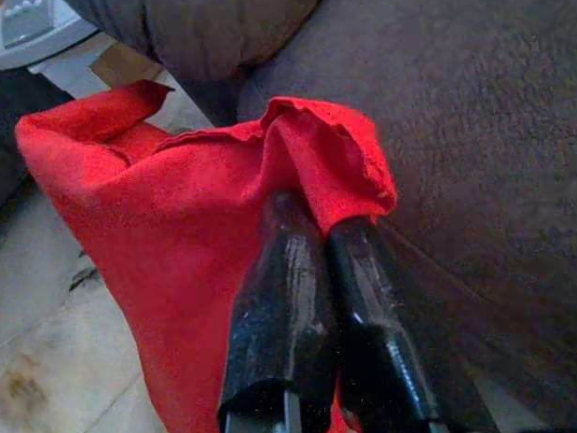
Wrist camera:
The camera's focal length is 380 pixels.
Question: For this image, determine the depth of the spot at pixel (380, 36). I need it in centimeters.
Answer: About 22.2 cm from the camera.

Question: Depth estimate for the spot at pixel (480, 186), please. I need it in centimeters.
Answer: Depth: 17.6 cm.

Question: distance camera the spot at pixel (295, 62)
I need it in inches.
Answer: 10.0 in or so.

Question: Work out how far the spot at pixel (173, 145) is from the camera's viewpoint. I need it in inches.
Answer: The spot at pixel (173, 145) sits about 4.8 in away.

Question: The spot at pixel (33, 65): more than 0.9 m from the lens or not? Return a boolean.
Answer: false

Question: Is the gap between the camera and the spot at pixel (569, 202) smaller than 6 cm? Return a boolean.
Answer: false

